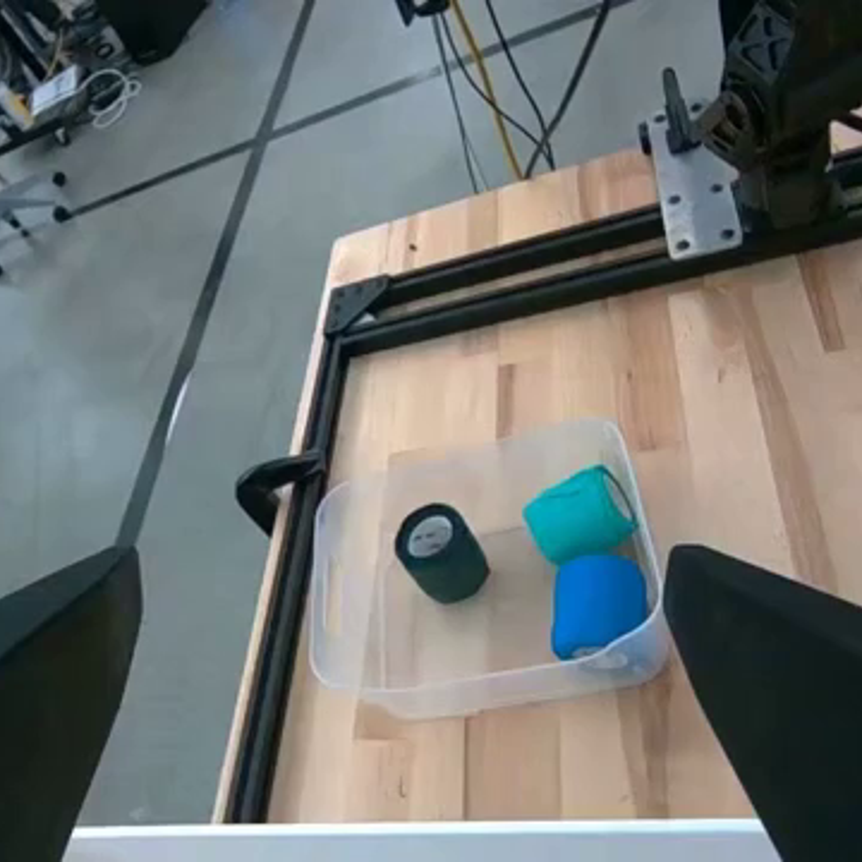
**Question:** I need the dark green roll at (439, 551) at the teal-green bandage roll at (578, 516). Do I move it left or right in the picture?
**Answer:** Right.

**Question:** I need to know whether the dark green roll at (439, 551) is narrow enough for fingers that open to 1.3 in. Is it? (yes/no)
**Answer:** No.

**Question:** Could you work out how the dark green roll at (439, 551) must move to reach the blue roll at (599, 585), in terms of the camera's left/right, up/down and forward/back?
**Answer:** 3.3 in to the right, 0.5 in down, 1.5 in back.

